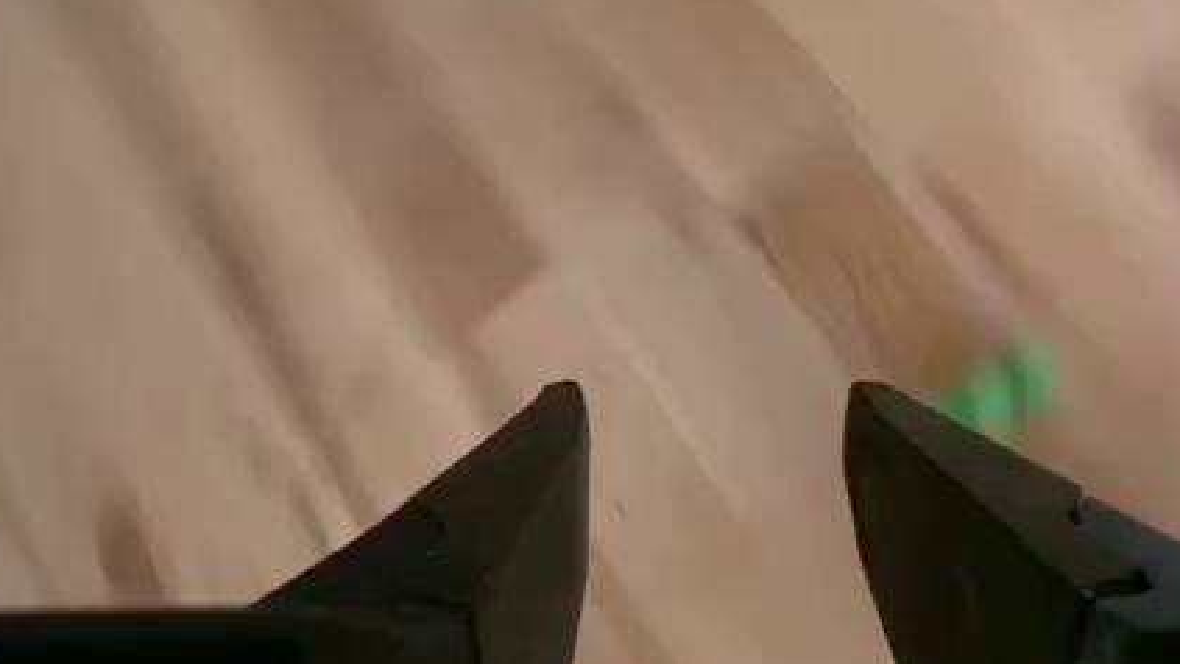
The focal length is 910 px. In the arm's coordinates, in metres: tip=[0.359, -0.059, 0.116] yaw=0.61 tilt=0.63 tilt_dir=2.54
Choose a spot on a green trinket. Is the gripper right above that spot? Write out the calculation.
Green trinket: pixel (1002, 383)
Going straight down, the gripper lands at: (809, 444)
Gap right in the image ≈ 0.047 m
Gap up in the image ≈ 0.013 m
Image right, in the arm's axes = (cos(yaw), sin(yaw)) = (cos(0.61), sin(0.61)) = (0.820, 0.573)
Image up, in the arm's axes = (-sin(yaw), cos(yaw)) = (-0.573, 0.820)
Move = gap right × image right + gap up × image up = 0.047 × (0.820, 0.573) + 0.013 × (-0.573, 0.820) = (0.031, 0.038) m
Goal = tip + move = (0.359, -0.059) + (0.031, 0.038) = (0.390, -0.021) m
Length of the move = √(0.031² + 0.038²) = 0.049 m
Lined up (within 0.02 m)? 0.049 ≥ 0.02, so no
